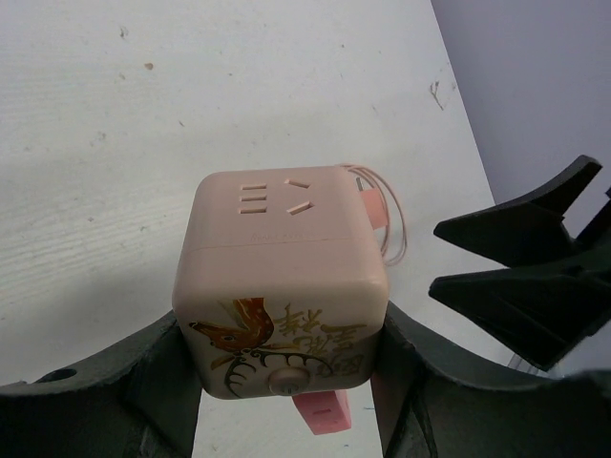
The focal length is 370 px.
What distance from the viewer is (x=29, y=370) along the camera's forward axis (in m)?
0.204

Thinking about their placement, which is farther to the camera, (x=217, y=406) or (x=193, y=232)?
(x=217, y=406)

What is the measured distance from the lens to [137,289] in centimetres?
24.8

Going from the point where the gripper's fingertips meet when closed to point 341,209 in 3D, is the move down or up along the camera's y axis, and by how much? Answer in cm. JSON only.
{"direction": "up", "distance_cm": 3.1}

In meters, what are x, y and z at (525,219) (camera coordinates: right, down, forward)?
(0.166, -0.010, 0.287)

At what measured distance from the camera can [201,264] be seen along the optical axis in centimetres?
9.5

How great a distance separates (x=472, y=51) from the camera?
65.7 centimetres

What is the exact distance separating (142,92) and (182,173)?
0.065 metres

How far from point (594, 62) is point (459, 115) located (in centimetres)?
20.0

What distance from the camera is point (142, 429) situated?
3.14 inches

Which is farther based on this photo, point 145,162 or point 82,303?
point 145,162

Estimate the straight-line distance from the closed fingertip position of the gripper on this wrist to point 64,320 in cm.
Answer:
15.8

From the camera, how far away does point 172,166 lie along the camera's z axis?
0.278m

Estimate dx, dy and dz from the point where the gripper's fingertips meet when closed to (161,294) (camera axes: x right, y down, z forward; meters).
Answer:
(-0.096, 0.019, 0.110)

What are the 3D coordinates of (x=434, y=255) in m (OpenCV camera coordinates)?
(0.165, 0.031, 0.497)

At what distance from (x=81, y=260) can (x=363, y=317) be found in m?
0.204

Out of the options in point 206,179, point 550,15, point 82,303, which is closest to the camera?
point 206,179

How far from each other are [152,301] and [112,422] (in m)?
0.200

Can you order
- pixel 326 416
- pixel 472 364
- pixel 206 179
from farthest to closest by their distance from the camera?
pixel 326 416 > pixel 206 179 > pixel 472 364

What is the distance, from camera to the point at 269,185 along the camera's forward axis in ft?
0.397

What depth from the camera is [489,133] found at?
2.232ft

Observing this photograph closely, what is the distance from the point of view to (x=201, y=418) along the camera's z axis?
26.1cm

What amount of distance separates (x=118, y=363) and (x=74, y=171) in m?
0.202

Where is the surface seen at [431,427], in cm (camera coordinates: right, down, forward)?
(2.4, 4.0, 7.5)

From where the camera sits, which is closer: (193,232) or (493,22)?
(193,232)

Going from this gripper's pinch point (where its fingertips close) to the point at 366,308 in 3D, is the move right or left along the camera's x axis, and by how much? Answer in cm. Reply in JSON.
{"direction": "right", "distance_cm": 2.2}

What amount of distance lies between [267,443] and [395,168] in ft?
1.104
